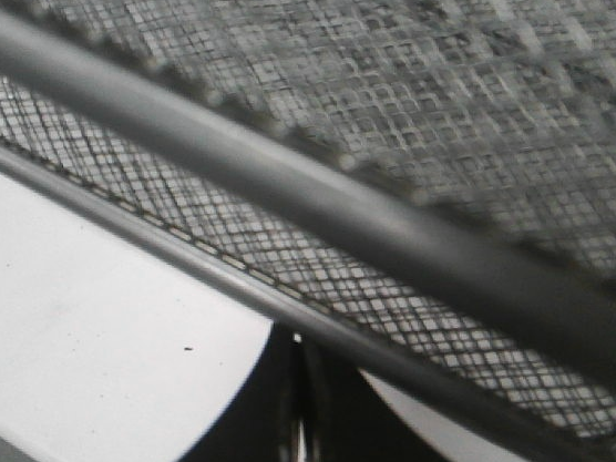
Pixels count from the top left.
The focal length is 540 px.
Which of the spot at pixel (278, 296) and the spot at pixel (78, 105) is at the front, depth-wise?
The spot at pixel (78, 105).

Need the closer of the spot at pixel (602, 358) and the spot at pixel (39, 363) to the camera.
The spot at pixel (602, 358).

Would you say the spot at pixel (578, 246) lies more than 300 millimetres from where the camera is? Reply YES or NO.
NO.

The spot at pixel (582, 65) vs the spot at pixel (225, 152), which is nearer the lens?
The spot at pixel (225, 152).

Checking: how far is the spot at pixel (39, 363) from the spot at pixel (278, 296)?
~94 millimetres.

